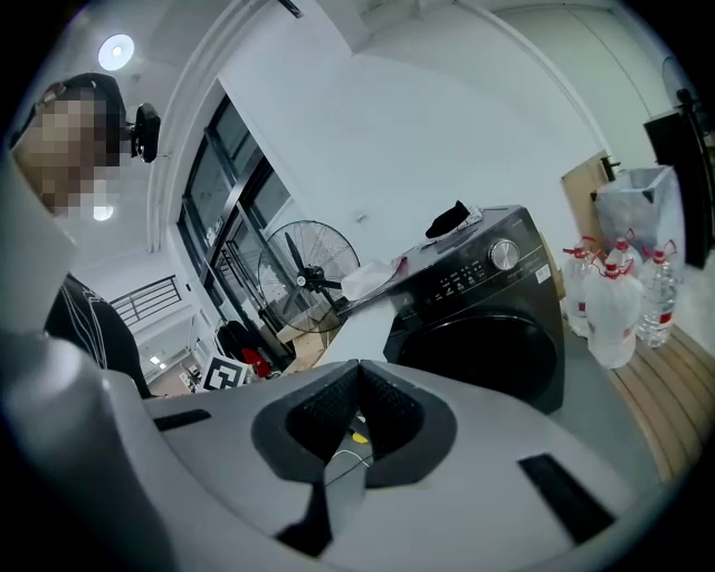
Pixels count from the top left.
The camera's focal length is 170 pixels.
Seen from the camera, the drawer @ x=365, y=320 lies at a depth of 46.5 cm.
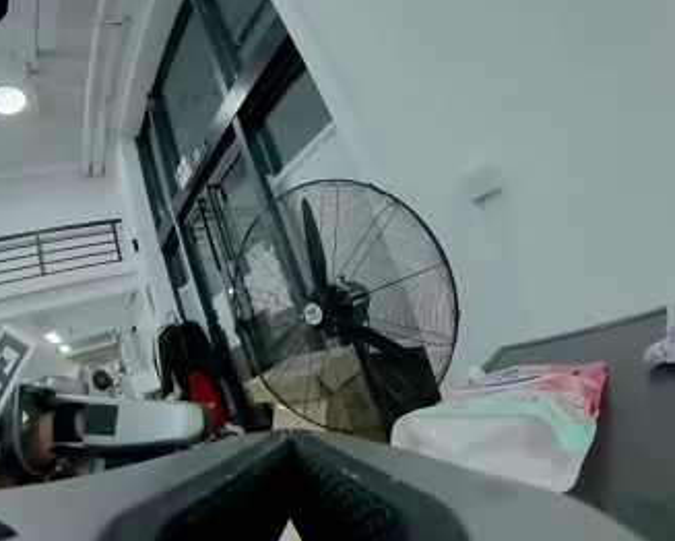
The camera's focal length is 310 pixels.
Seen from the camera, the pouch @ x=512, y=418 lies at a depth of 23.5 cm.
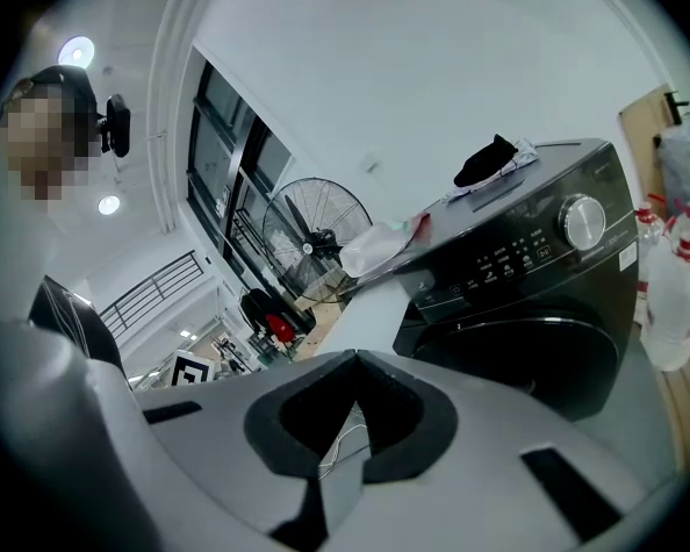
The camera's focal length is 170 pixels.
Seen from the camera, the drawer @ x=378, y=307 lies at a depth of 34.7 cm.
